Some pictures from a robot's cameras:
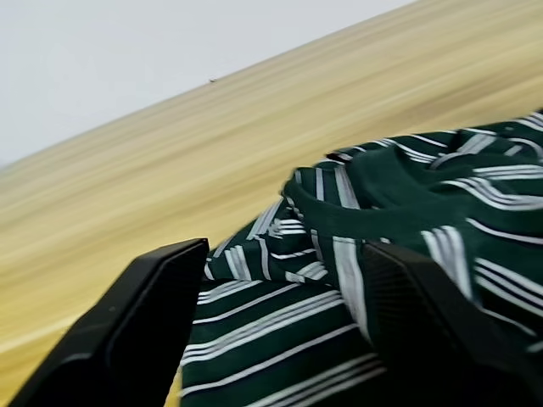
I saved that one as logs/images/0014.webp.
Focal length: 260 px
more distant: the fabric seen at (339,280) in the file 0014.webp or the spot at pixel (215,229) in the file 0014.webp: the spot at pixel (215,229) in the file 0014.webp
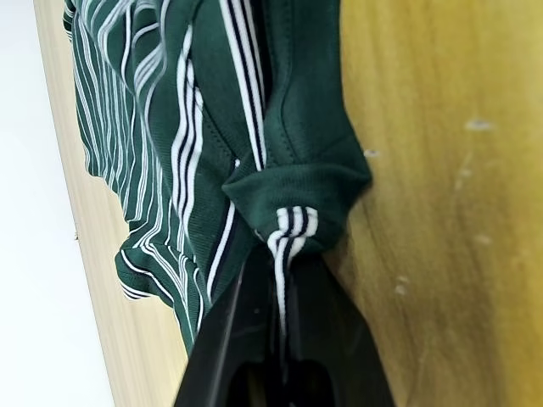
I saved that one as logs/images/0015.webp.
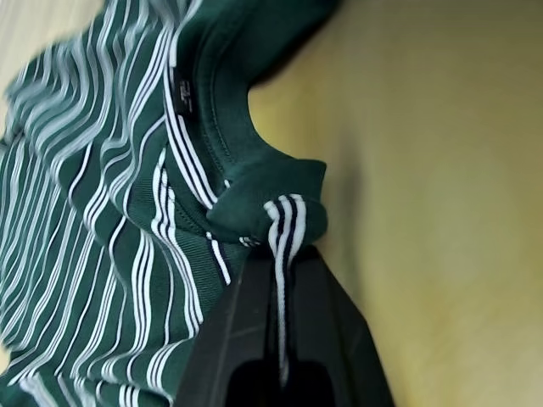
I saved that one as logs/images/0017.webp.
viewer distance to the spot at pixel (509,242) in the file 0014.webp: 12 cm
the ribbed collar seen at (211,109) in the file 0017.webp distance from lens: 11 cm
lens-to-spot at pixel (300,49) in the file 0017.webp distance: 12 cm
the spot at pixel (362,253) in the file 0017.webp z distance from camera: 10 cm
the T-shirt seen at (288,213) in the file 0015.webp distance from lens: 7 cm
